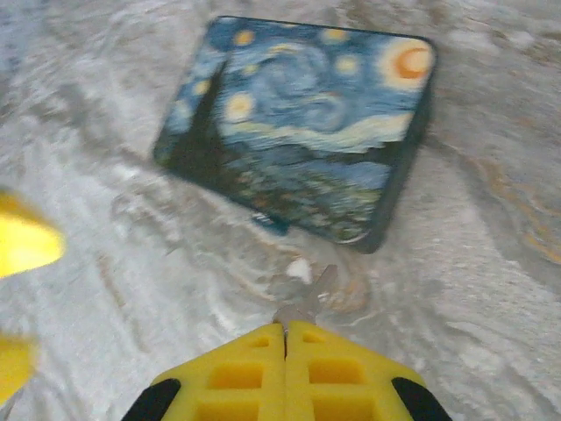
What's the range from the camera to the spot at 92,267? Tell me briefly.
From where the picture was taken, the spot at 92,267 is about 358 millimeters away.
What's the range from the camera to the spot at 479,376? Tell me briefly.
From where the picture was taken, the spot at 479,376 is about 212 millimeters away.
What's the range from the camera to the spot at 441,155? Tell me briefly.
From where the picture was taken, the spot at 441,155 is about 249 millimeters away.
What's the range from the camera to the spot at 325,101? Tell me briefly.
From where the picture was taken, the spot at 325,101 is about 210 millimeters away.
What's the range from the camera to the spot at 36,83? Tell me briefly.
From where the picture was taken, the spot at 36,83 is about 477 millimeters away.
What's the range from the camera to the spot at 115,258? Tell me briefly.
From where the picture was taken, the spot at 115,258 is about 348 millimeters away.
